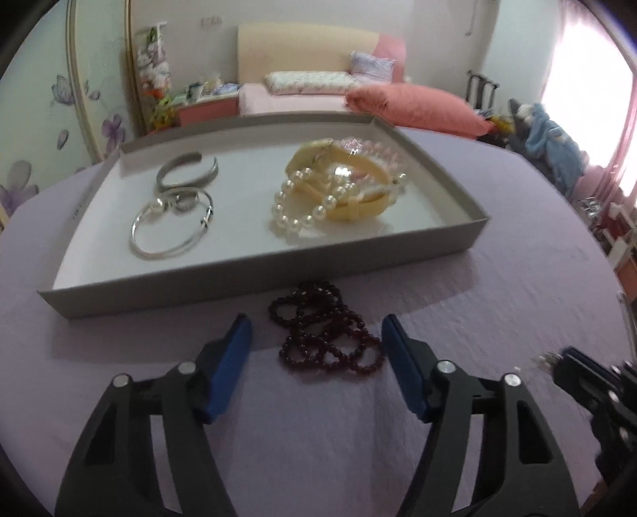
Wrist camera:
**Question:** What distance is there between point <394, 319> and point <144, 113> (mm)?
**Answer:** About 2285 millimeters

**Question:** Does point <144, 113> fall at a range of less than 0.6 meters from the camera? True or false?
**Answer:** False

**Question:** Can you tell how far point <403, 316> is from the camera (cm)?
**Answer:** About 13.6 centimeters

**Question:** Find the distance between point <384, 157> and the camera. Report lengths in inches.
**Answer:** About 9.8 inches

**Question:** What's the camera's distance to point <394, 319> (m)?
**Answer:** About 0.106 meters

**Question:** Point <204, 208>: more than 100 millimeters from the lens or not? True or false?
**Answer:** True

